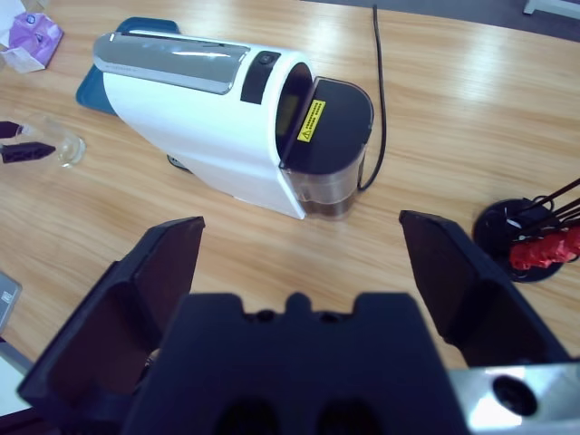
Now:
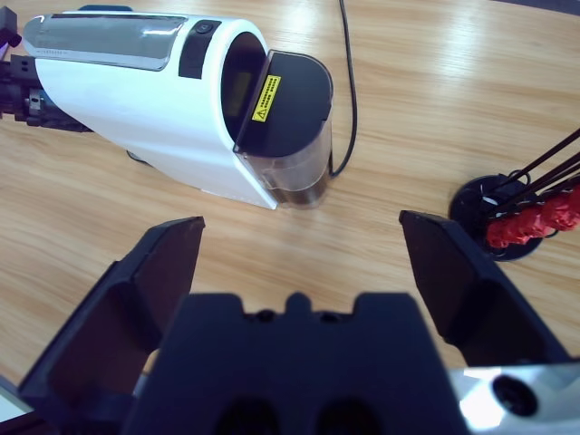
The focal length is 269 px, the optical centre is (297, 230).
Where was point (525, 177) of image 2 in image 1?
[549, 203]
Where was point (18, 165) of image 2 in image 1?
[61, 163]
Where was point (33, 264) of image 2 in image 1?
[72, 257]
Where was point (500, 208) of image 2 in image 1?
[524, 232]
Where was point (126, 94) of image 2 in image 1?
[188, 112]
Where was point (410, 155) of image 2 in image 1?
[437, 175]
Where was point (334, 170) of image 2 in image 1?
[362, 185]
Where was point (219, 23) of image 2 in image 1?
[279, 54]
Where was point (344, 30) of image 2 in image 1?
[377, 53]
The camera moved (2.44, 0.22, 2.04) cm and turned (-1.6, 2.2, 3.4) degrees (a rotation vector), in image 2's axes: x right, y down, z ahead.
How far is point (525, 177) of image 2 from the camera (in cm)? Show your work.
In image 1: (549, 203)
Lens distortion: small
With the camera's turn undone = (549, 203) rotated by (1.6, -2.2, -3.4) degrees = (529, 182)
Shift in y = 182 - 177 = 5 px, too small to triangulate
Depth ≈ 34.4 cm
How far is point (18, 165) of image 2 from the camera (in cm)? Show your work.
In image 1: (61, 163)
Lens distortion: too large to triangulate
Depth ≈ 48.8 cm
